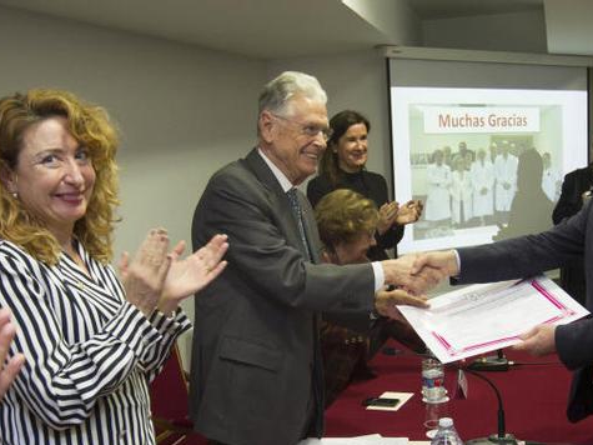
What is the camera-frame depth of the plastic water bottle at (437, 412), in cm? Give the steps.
Edges: (429, 388), (432, 437)
True size across the line of sight ≈ 15.2 cm
Size in the image = √((432 − 429)² + (437 − 388)²) = 49 px
Focal length ≈ 810 px
Distance = focal length × true size / size in the image = 810 × 15.2 / 49 = 251.3 cm
